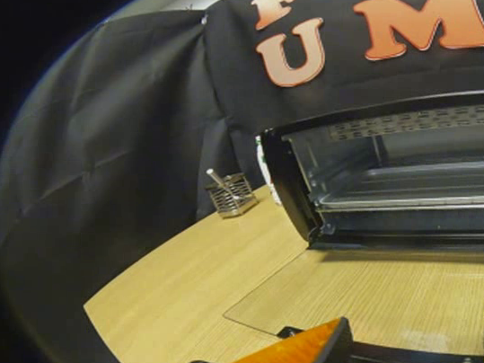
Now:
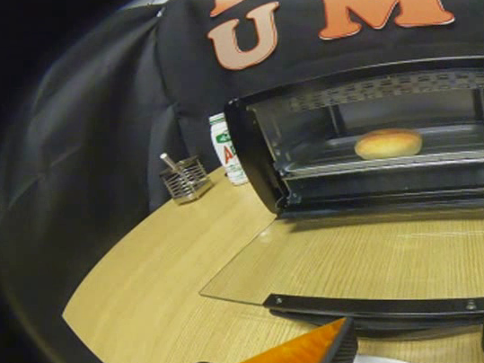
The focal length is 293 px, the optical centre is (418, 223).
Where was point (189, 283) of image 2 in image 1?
[216, 298]
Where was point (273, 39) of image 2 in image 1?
[320, 57]
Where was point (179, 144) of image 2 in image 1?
[230, 156]
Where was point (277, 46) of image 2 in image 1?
[325, 64]
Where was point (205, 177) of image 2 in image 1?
[250, 193]
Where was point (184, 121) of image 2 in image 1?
[236, 134]
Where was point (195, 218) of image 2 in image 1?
[235, 234]
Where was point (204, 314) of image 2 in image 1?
[226, 331]
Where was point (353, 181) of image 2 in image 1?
[386, 217]
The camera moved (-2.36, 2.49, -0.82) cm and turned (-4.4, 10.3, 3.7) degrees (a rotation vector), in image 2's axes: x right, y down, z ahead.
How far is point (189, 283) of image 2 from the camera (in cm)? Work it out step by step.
Same point in image 1: (216, 298)
Lens distortion: too large to triangulate
Depth by eye ≈ 27.3 cm
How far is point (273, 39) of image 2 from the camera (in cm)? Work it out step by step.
Same point in image 1: (320, 57)
Lens distortion: too large to triangulate
Depth by eye ≈ 63.2 cm
